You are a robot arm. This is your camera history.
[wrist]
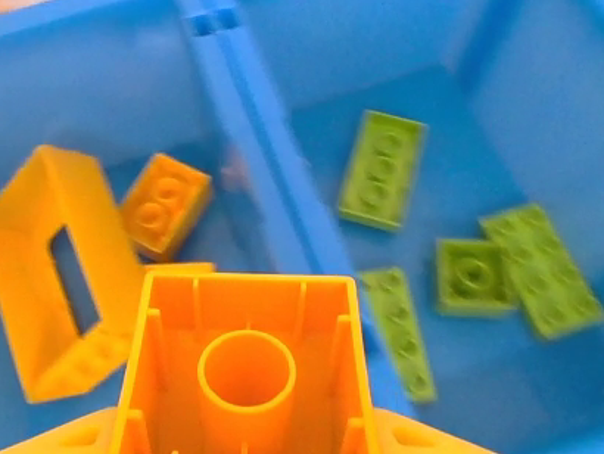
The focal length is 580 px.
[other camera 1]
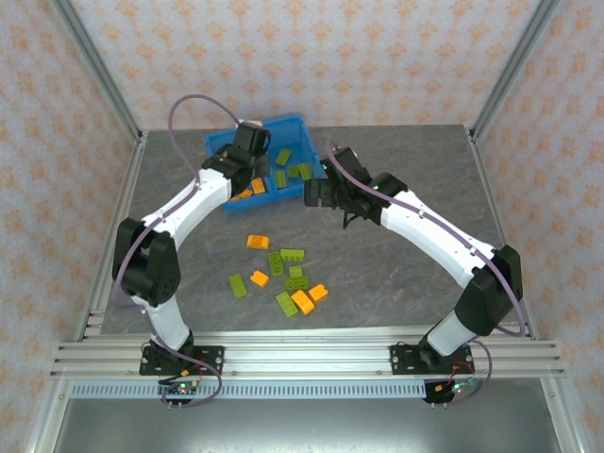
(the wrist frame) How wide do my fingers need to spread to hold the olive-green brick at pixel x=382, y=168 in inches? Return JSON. {"value_in": 1.3}
